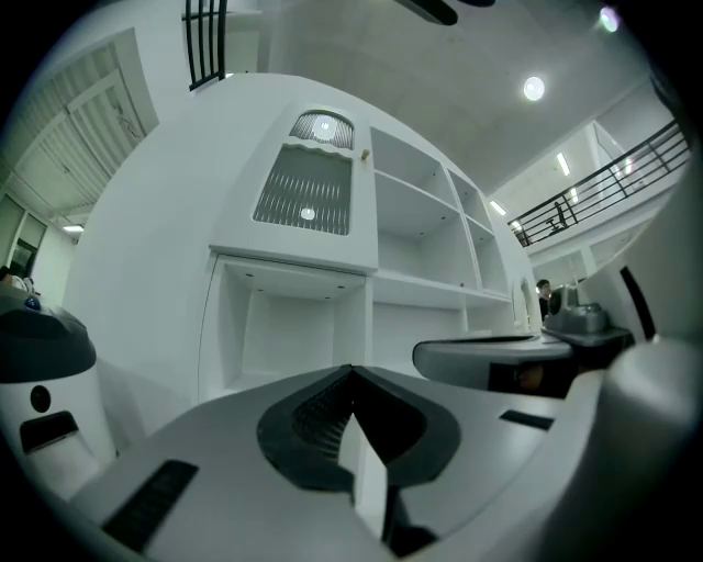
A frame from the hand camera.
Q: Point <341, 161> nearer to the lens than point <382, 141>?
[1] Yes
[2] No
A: 1
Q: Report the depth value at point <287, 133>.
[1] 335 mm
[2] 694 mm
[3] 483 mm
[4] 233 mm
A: 1
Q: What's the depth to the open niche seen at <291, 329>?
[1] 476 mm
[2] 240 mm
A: 1
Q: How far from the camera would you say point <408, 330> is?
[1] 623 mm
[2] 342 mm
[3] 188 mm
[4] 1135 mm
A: 1
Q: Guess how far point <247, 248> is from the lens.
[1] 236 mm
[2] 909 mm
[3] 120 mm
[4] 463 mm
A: 1
